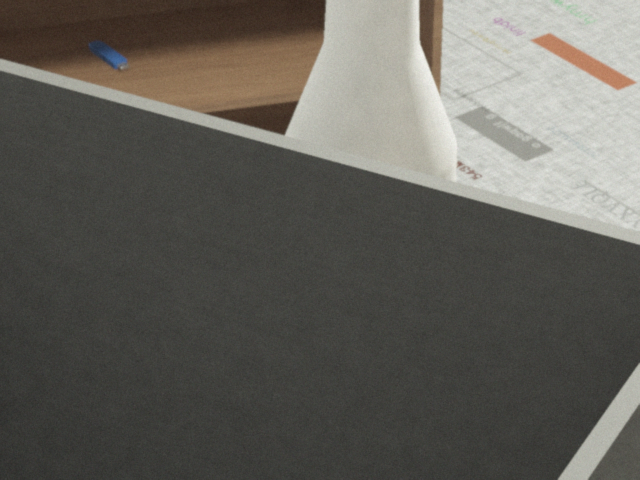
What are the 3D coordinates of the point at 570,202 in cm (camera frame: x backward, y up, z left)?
(-226.6, 3.6, -24.2)

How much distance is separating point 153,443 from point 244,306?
71mm

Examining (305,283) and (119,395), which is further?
(119,395)

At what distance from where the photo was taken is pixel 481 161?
7.646ft

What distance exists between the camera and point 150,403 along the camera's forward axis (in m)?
0.72

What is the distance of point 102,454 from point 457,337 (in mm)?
148

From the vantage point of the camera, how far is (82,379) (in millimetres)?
731

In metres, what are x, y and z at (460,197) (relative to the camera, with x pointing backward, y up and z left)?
(-0.626, 0.011, -0.037)

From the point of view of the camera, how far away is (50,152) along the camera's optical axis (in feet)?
2.26

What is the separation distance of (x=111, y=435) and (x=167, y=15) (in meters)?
1.22

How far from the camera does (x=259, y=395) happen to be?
2.290 ft

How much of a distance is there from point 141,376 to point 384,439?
8.3cm

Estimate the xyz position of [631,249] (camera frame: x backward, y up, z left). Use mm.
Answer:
(-608, -2, -81)

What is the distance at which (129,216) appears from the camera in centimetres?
68.7

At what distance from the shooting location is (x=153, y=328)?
70.5 centimetres

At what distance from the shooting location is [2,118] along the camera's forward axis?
69.2 cm

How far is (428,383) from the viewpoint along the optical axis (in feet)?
2.18

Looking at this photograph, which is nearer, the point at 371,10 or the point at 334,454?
the point at 334,454

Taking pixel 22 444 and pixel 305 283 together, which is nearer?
pixel 305 283

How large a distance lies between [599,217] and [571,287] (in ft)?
5.36

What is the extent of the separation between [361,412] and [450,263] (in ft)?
0.21
